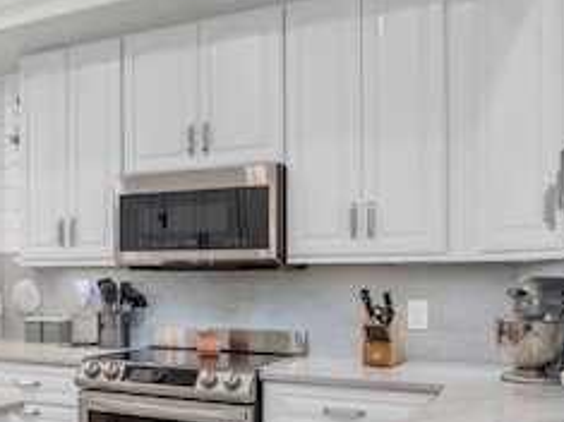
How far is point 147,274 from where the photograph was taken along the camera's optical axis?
378 cm

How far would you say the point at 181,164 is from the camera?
3.41 meters

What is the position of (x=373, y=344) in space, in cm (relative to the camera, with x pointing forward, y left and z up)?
(311, -34, -54)

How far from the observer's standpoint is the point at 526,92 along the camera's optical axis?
2800 millimetres

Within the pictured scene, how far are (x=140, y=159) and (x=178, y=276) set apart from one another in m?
0.64

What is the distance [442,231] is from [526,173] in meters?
0.39

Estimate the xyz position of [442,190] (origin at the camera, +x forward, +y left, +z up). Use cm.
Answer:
(308, -57, 7)

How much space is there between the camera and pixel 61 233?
361cm

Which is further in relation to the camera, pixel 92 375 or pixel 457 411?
pixel 92 375

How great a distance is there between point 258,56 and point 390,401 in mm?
1531

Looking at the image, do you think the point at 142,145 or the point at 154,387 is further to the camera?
the point at 142,145

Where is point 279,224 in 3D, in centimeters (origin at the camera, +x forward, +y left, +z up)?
(323, 3, -6)

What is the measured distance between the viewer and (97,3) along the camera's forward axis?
10.6ft

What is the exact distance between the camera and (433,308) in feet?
11.0

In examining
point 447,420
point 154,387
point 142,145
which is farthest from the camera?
point 142,145

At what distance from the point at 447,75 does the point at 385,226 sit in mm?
603

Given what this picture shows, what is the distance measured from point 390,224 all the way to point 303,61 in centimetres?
76

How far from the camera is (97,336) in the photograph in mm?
3739

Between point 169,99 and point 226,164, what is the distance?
0.42m

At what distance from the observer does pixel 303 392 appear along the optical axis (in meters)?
2.83

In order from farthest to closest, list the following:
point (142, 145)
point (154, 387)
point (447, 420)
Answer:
point (142, 145), point (154, 387), point (447, 420)

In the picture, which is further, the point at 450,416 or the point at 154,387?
the point at 154,387

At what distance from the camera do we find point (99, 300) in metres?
3.73
